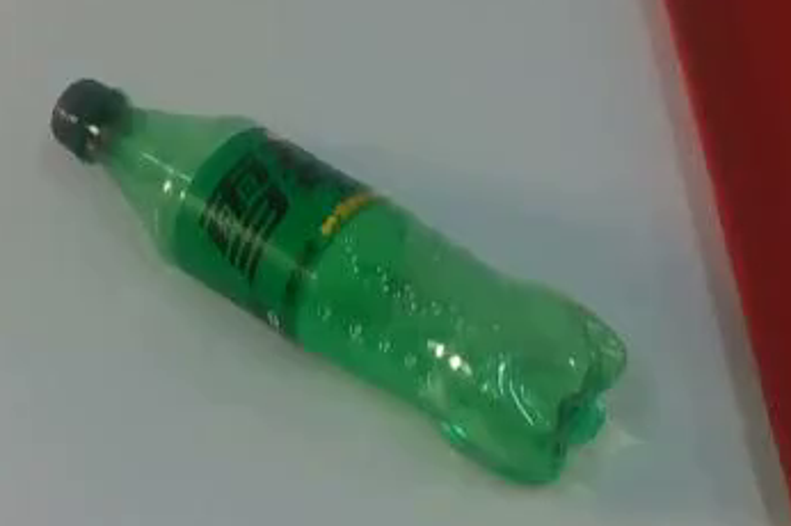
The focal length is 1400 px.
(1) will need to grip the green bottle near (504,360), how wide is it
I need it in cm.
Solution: roughly 5.7 cm
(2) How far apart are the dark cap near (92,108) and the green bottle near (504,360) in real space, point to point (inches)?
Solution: Somewhere around 7.8 in.
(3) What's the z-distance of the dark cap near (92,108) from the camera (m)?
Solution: Roughly 0.545 m.
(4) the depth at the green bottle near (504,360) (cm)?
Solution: It's 44.9 cm away.
